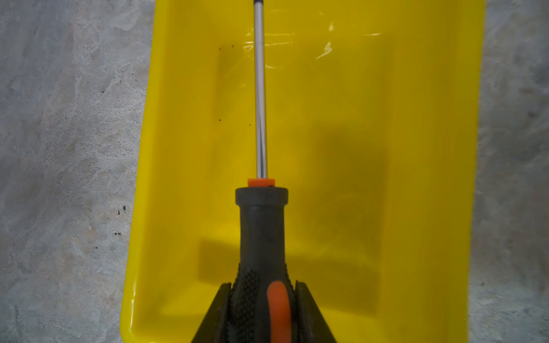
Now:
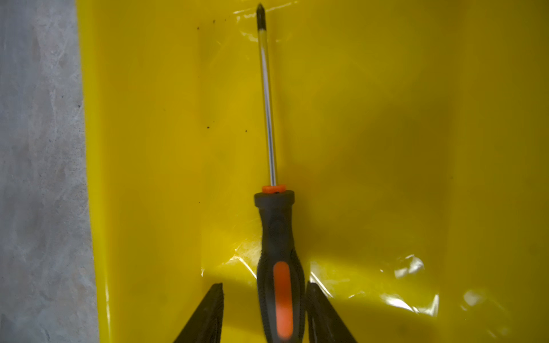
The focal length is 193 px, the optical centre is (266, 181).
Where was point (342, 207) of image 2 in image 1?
[315, 184]
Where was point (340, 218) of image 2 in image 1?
[313, 192]
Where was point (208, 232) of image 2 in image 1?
[208, 201]
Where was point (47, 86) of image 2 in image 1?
[73, 72]
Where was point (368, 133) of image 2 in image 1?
[334, 133]
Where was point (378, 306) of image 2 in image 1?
[337, 261]
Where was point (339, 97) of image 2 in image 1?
[316, 107]
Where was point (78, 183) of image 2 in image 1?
[87, 157]
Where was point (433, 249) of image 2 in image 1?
[374, 215]
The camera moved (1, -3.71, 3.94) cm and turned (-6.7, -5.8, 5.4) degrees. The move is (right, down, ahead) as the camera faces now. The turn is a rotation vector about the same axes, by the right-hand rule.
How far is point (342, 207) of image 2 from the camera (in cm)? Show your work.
In image 1: (315, 184)
Lens distortion: small
Corrected for the turn = (315, 184) rotated by (6.7, 5.8, -5.4) degrees = (336, 155)
Shift in y = 155 - 207 = -52 px
Pixels from centre = 155 - 181 = -26 px
Depth = (focal length · move down - pixels from centre · move ahead) / shift = (193 · (-3.71) - (-26) · 3.94) / (-52) = (-716.03 - (-102.44)) / (-52) = -613.59 / (-52) = 11.8 cm
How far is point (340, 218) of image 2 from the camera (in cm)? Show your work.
In image 1: (313, 192)
Lens distortion: small
Corrected for the turn = (313, 192) rotated by (6.7, 5.8, -5.4) degrees = (334, 164)
Shift in y = 164 - 218 = -54 px
Pixels from centre = 164 - 181 = -17 px
Depth = (focal length · move down - pixels from centre · move ahead) / shift = (193 · (-3.71) - (-17) · 3.94) / (-54) = (-716.03 - (-66.98)) / (-54) = -649.05 / (-54) = 12.0 cm
